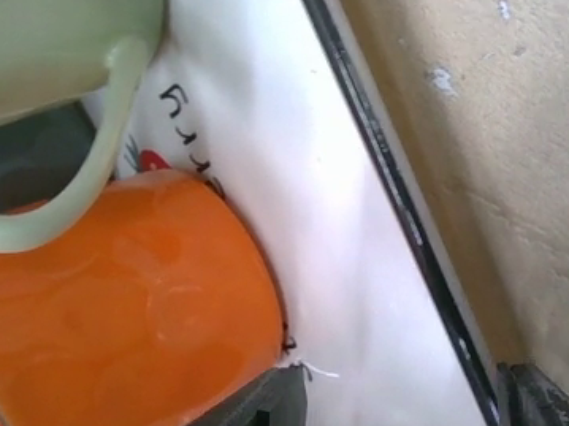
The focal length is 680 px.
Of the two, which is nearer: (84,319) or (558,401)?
(558,401)

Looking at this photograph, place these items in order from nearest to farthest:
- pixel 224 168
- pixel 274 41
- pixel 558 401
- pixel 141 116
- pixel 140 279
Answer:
pixel 558 401 → pixel 274 41 → pixel 140 279 → pixel 224 168 → pixel 141 116

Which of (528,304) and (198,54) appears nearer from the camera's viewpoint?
(528,304)

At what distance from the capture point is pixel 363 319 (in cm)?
19.4

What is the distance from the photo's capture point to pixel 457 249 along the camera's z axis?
157mm

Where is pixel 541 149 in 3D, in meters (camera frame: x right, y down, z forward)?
(0.050, -0.013, 0.127)

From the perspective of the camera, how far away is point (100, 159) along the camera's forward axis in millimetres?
191

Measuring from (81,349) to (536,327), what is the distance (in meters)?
0.12

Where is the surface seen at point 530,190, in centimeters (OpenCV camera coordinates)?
(5.0, -0.5, 13.3)

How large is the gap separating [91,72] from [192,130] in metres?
0.04

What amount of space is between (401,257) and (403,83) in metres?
0.04

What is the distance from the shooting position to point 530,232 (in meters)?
0.14

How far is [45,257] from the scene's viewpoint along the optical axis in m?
0.20

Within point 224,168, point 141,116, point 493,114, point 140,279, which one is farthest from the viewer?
point 141,116

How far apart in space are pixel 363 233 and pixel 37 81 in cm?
9.4

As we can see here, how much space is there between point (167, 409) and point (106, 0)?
11.4 centimetres

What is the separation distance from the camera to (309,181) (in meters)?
0.19

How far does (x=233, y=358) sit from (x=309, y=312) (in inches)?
1.07

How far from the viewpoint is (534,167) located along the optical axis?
0.426 feet

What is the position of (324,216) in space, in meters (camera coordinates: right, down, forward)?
(0.011, 0.001, 0.190)

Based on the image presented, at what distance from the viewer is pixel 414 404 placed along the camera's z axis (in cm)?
19.0

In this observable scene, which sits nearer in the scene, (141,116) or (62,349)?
(62,349)

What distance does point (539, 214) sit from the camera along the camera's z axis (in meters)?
0.13
